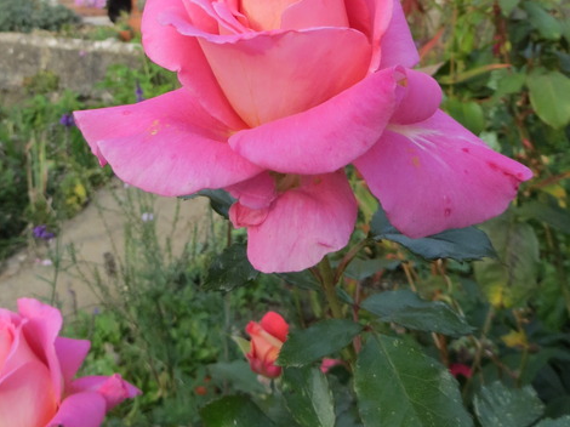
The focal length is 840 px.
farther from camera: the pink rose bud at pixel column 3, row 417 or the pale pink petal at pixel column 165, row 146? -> That would be the pink rose bud.
